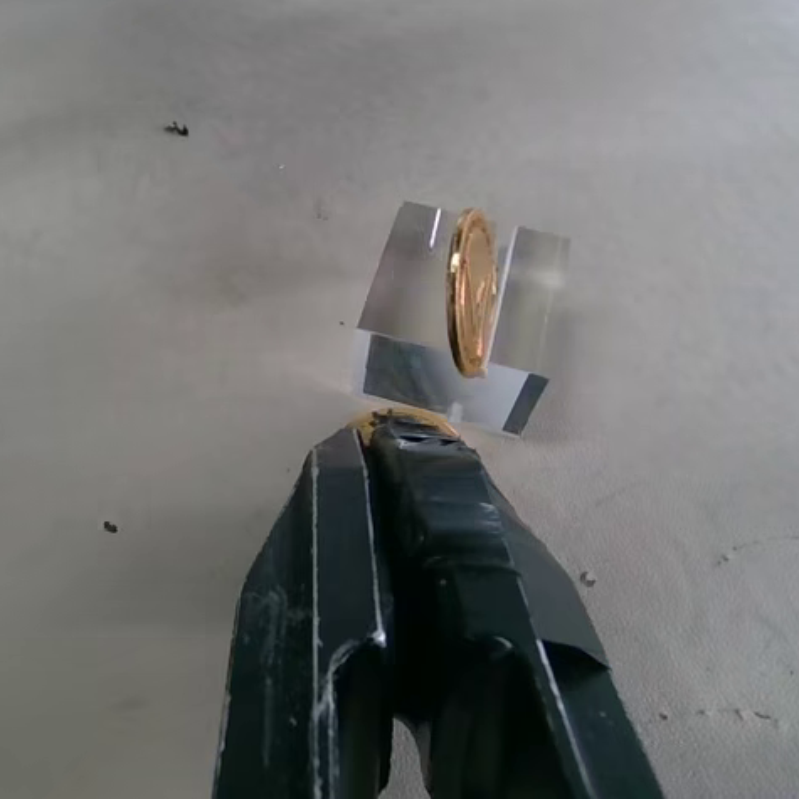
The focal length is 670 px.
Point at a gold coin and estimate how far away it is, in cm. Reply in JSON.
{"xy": [471, 261], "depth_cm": 9.8}
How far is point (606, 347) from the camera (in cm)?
12.1
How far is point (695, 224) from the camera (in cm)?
13.7
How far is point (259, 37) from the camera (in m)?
0.172
